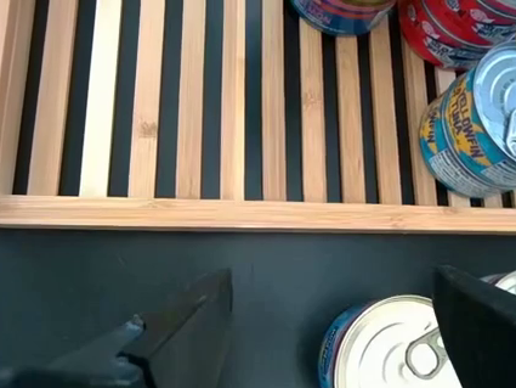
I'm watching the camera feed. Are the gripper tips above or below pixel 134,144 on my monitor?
Below.
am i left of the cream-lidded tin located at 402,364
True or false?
True.
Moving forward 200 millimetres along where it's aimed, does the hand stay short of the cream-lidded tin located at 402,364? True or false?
False.
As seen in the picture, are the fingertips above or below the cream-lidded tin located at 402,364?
Above.
